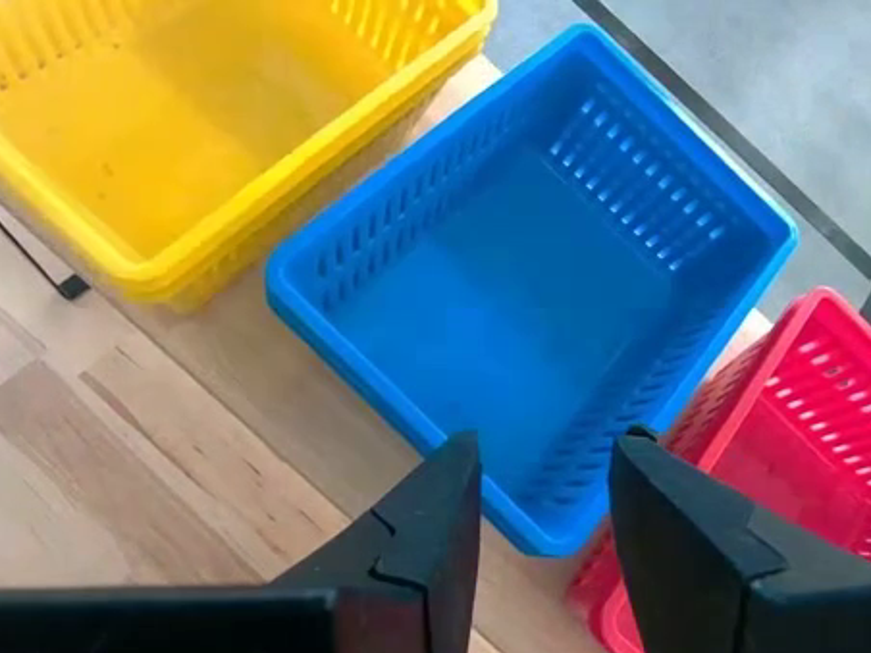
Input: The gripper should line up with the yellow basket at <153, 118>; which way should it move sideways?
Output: left
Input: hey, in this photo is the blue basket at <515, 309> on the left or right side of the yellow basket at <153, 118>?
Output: right
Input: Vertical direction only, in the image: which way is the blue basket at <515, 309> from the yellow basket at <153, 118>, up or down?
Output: down
